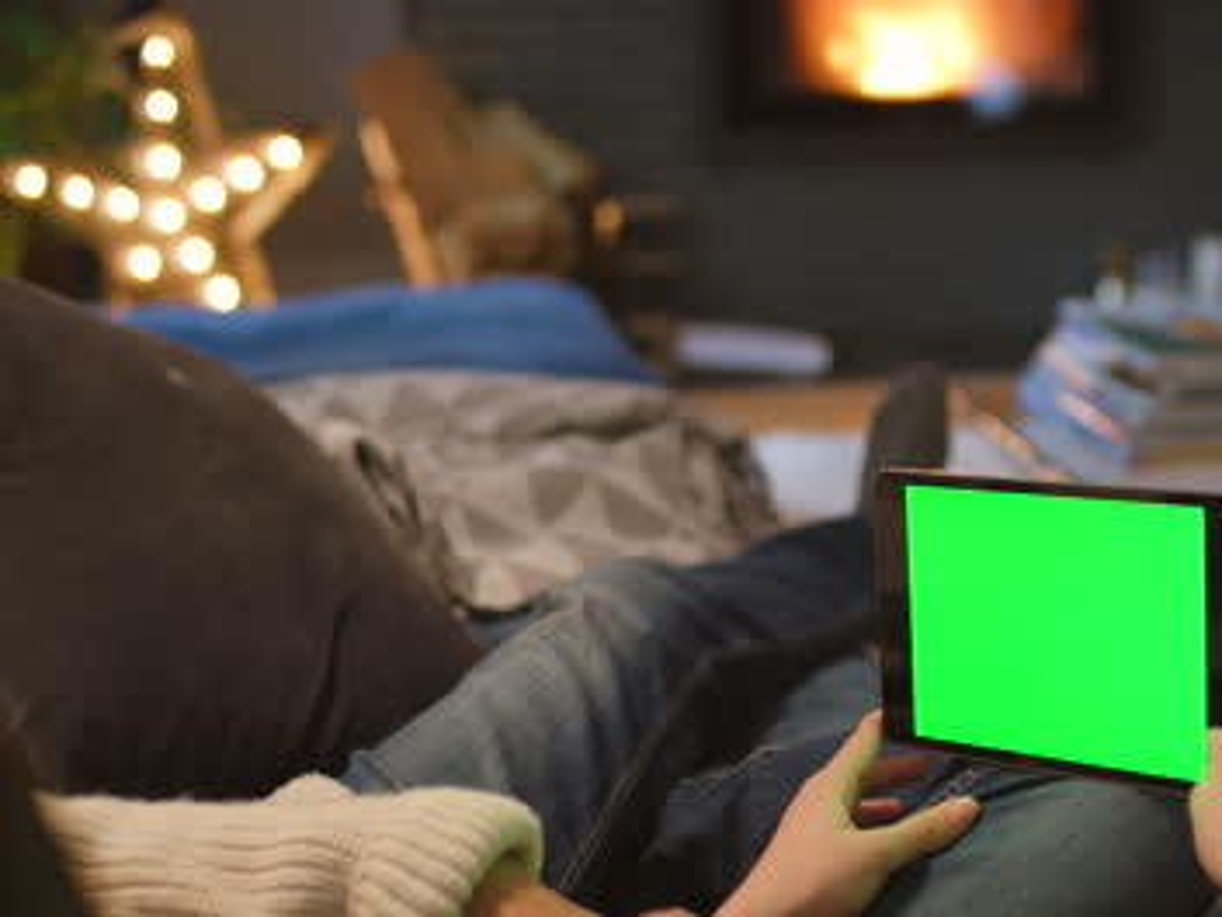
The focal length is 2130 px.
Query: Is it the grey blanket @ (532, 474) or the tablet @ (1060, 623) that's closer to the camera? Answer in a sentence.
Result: For the grey blanket @ (532, 474) versus the tablet @ (1060, 623), closer to the camera is the tablet.
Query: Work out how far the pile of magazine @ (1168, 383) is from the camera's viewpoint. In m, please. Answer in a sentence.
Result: The distance between the lens and the pile of magazine @ (1168, 383) is 2.15 m.
